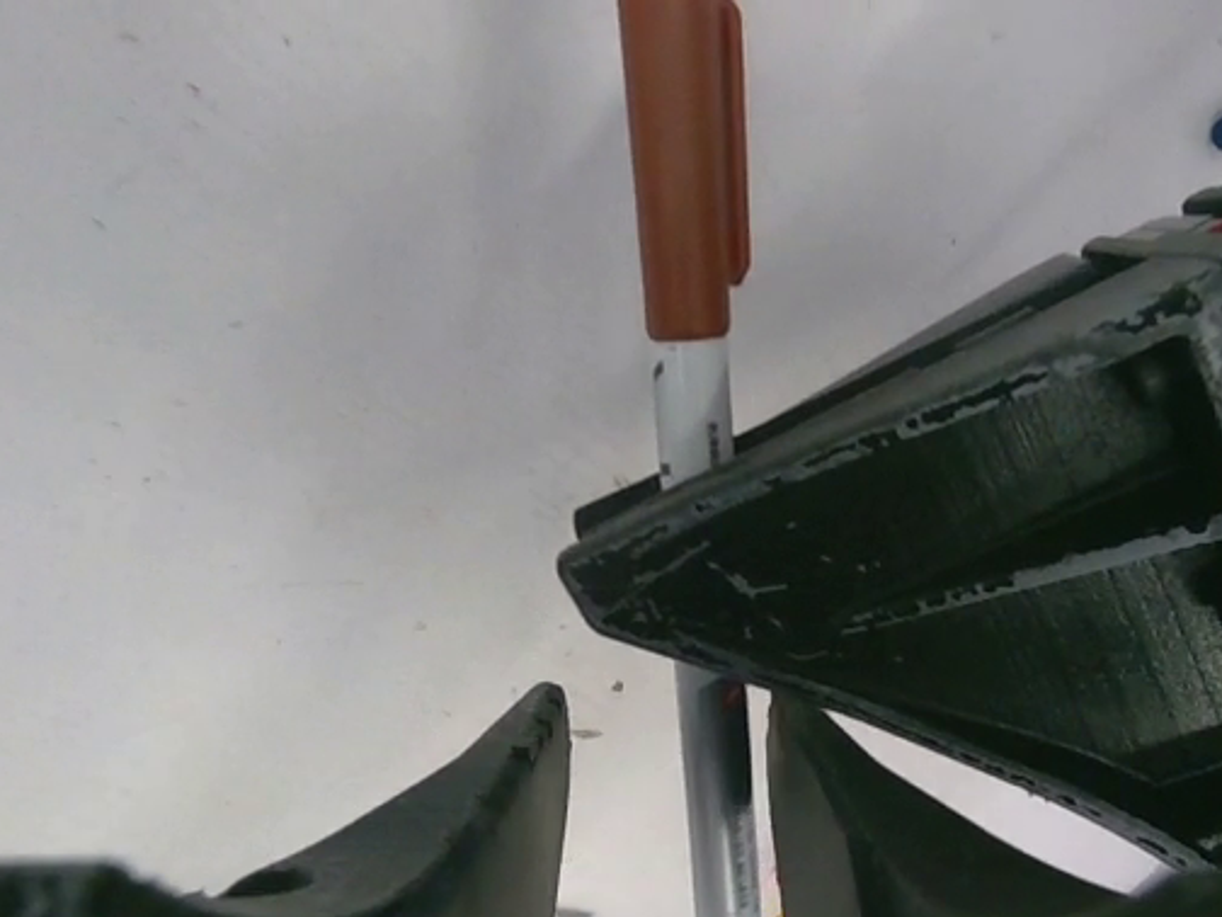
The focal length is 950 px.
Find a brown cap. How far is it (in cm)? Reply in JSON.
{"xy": [682, 47], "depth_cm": 10.1}
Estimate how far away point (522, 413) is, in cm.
19.0
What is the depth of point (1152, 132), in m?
0.23
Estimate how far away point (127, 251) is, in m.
0.14
